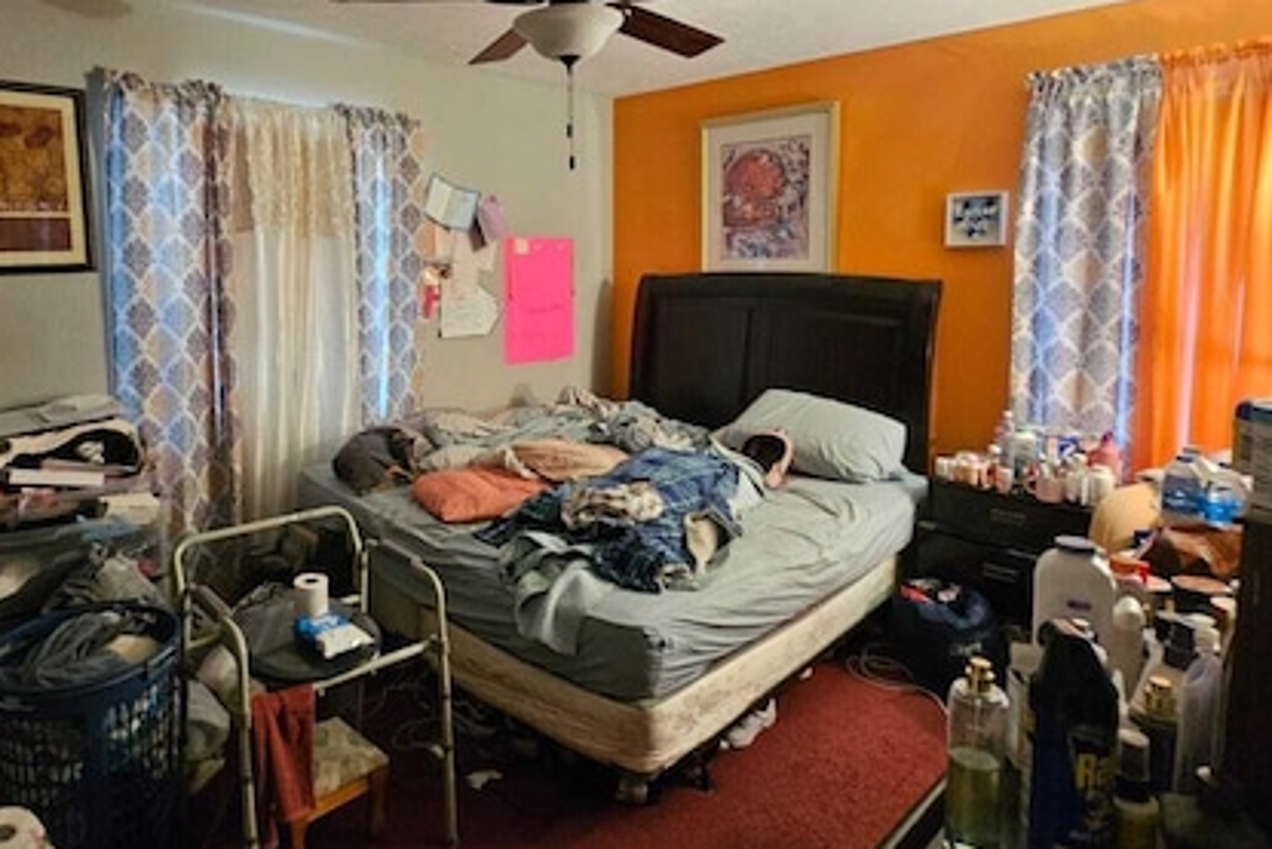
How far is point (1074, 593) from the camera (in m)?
1.35
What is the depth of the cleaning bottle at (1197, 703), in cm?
95.7
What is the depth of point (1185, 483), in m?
2.11
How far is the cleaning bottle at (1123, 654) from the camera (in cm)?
115.7
